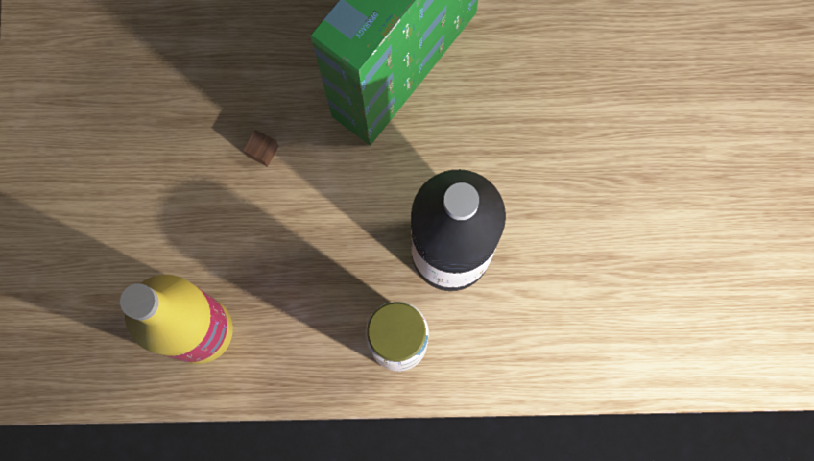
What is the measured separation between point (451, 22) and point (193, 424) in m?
0.920

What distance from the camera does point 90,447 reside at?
194.6 cm

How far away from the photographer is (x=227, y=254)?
135.9 centimetres

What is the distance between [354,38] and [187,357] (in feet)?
1.229

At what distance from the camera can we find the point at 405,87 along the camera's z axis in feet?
4.362

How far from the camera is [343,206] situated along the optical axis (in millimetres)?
1367

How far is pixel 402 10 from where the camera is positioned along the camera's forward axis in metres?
1.101

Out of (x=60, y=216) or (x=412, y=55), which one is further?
(x=60, y=216)

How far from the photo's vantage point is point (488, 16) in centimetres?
140.2

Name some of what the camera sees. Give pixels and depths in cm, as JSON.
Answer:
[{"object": "bottle", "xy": [455, 229], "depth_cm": 108.1}, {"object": "block", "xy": [261, 148], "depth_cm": 135.0}]

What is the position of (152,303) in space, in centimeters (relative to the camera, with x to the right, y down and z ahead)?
(-21.9, 6.2, 104.8)

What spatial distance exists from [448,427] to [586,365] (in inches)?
25.47

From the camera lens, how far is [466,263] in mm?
1131

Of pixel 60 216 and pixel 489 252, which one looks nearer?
pixel 489 252

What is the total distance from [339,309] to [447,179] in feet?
0.969

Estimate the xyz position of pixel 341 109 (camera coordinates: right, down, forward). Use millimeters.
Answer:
(-70, -129, 1308)

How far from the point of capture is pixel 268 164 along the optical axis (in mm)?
1372

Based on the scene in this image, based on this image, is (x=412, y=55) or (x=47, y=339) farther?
(x=47, y=339)
